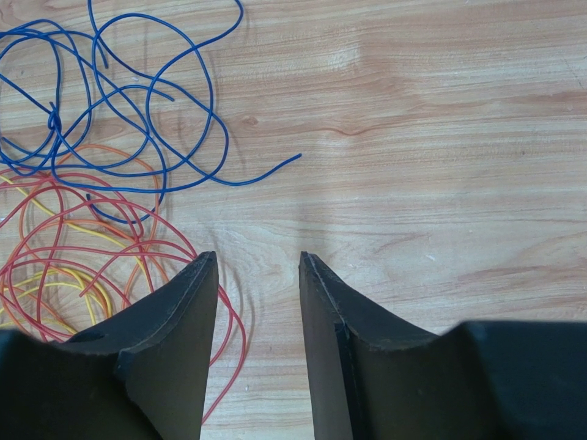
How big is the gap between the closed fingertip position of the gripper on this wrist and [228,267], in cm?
8.9

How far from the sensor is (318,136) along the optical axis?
233 mm

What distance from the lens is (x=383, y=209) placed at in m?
0.228

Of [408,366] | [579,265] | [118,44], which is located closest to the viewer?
[408,366]

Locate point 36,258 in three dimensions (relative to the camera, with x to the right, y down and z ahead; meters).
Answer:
(-0.168, 0.025, 0.242)

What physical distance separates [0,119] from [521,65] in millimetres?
326

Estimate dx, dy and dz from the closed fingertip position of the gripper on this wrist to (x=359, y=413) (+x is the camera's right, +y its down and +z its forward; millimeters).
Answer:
(24, 14, -86)

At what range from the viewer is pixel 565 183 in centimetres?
22.1

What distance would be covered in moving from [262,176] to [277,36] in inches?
3.41

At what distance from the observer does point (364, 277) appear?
0.744 ft

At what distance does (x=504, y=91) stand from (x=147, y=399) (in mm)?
238

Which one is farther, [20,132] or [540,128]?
[20,132]

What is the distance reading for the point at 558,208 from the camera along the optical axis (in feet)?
0.725

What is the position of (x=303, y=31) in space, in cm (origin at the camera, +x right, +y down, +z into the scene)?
(0.6, -11.3, 23.7)

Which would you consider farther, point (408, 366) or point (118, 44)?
point (118, 44)

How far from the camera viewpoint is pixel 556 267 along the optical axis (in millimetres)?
219

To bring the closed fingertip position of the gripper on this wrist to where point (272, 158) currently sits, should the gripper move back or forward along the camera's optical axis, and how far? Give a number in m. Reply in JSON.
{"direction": "forward", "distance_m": 0.086}

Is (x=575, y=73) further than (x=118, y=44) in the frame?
No

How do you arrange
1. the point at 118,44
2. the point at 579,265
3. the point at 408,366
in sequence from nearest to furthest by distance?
1. the point at 408,366
2. the point at 579,265
3. the point at 118,44

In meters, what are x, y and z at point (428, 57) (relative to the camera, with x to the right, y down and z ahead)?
(0.076, -0.092, 0.230)

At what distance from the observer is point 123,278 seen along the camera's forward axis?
23.8 cm

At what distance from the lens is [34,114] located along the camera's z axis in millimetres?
249

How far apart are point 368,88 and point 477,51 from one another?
0.062m

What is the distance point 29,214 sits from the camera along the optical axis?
0.804ft

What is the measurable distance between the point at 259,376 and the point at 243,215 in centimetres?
9.5

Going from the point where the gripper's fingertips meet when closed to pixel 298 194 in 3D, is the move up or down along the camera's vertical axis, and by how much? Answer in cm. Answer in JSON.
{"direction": "up", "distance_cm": 3.2}

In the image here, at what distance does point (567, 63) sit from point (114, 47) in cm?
26.7
